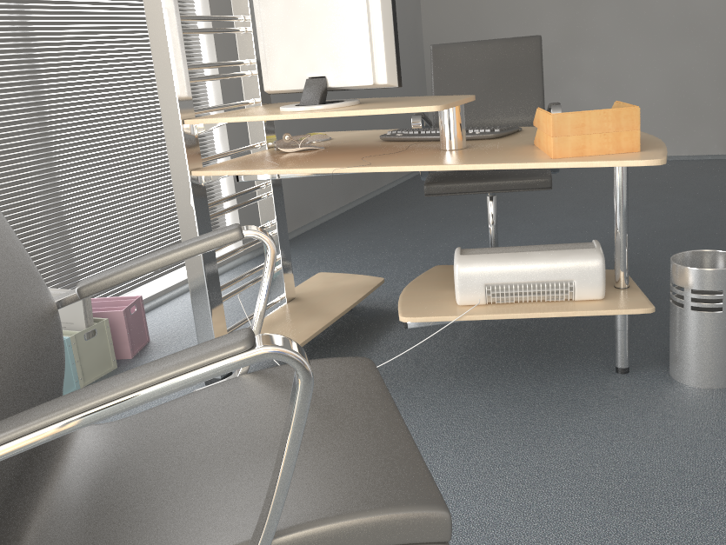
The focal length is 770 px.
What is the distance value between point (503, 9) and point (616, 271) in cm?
452

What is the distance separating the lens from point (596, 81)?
20.1ft

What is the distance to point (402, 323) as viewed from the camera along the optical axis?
3.03 metres

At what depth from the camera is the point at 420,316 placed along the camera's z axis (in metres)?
2.26

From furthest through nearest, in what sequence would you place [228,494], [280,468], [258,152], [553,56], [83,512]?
1. [553,56]
2. [258,152]
3. [83,512]
4. [228,494]
5. [280,468]

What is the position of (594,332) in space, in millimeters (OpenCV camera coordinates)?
(831, 215, 2748)

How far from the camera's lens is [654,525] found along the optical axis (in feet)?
5.45

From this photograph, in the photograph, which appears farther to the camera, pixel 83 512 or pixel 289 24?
pixel 289 24

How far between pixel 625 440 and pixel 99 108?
2519 mm

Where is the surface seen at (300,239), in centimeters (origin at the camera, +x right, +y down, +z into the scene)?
(-37, -20, 460)

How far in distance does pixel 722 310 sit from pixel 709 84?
4094 mm

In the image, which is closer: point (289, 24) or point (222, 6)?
point (289, 24)

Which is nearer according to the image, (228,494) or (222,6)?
(228,494)

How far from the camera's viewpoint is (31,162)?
3.01 meters

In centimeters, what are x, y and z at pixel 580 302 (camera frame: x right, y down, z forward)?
(64, 9, 224)

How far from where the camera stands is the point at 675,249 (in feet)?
12.0

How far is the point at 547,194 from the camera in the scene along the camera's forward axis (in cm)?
520

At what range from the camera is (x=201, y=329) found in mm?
2577

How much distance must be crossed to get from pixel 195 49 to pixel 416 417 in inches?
97.5

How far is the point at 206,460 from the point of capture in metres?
1.05

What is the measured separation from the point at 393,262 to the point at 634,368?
1670 mm

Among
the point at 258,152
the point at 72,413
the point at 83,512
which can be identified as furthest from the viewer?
the point at 258,152

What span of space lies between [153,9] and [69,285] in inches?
53.9
